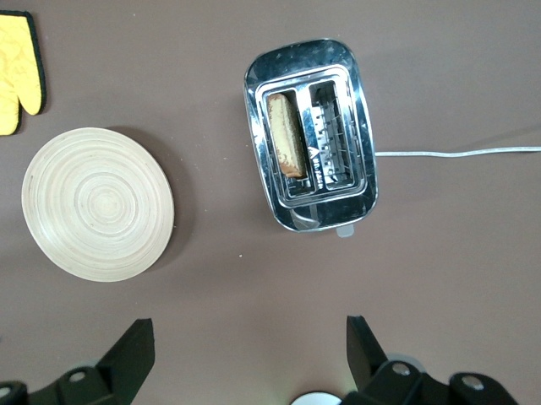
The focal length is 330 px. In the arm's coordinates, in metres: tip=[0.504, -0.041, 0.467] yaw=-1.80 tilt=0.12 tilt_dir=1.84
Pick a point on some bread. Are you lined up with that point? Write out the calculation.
Bread: pixel (286, 134)
Where the gripper would land: (285, 209)
Gap right in the image ≈ 0.002 m
Gap up in the image ≈ 0.103 m
Image right, in the arm's axes = (cos(yaw), sin(yaw)) = (cos(-1.80), sin(-1.80)) = (-0.227, -0.974)
Image up, in the arm's axes = (-sin(yaw), cos(yaw)) = (0.974, -0.227)
Move = gap right × image right + gap up × image up = 0.002 × (-0.227, -0.974) + 0.103 × (0.974, -0.227) = (0.100, -0.025) m
Goal = tip + move = (0.504, -0.041) + (0.100, -0.025) = (0.604, -0.066) m
Length of the move = √(0.100² + (-0.025)²) = 0.103 m
Lined up (within 0.02 m)? 0.103 ≥ 0.02, so no
